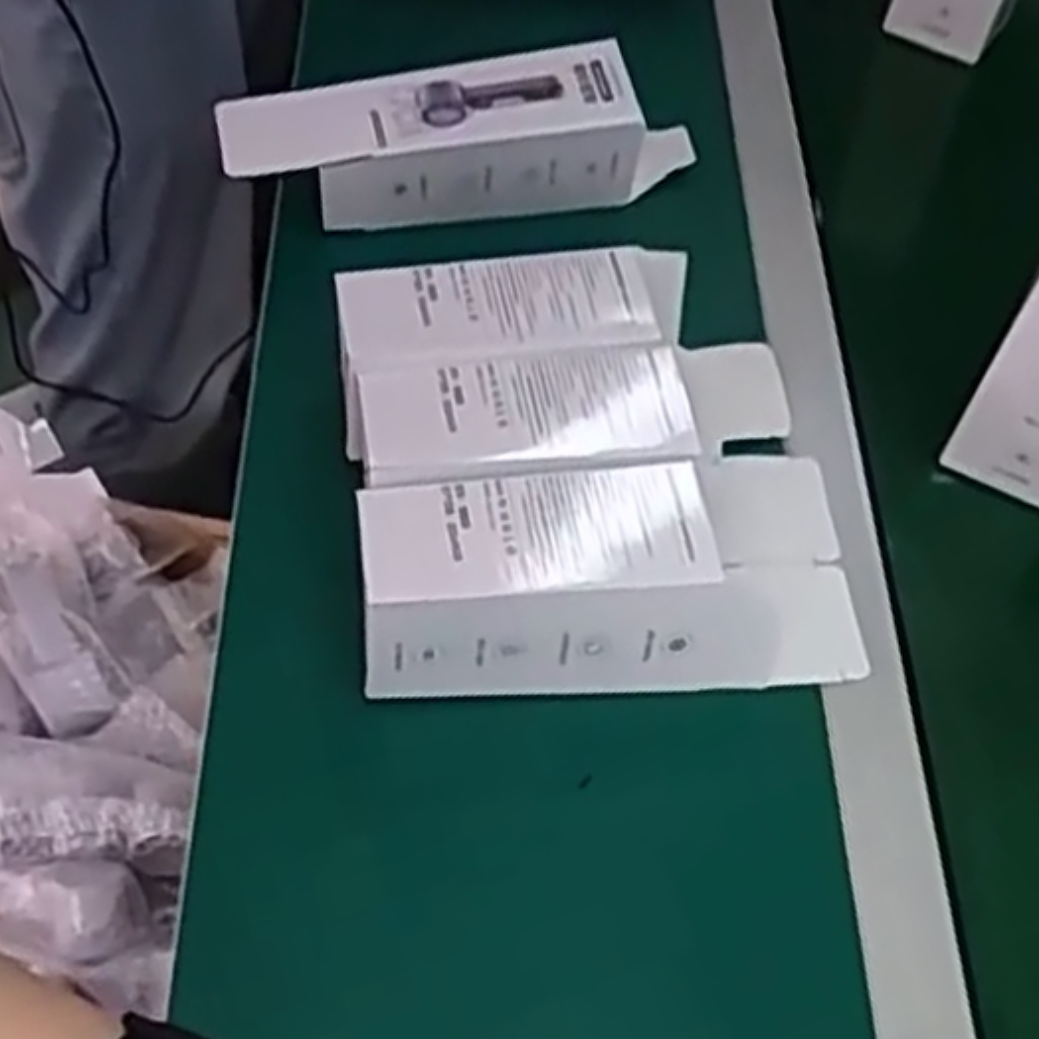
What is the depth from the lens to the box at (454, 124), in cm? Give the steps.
Edge pixels: (227, 176), (642, 112)
Real size across the view ≈ 26.0 cm
Apparent size = √((642 - 227)² + (176 - 112)²) = 420 px
Focal length ≈ 1300 px
Depth = focal length × real size / apparent size = 1300 × 26.0 / 420 = 80.5 cm
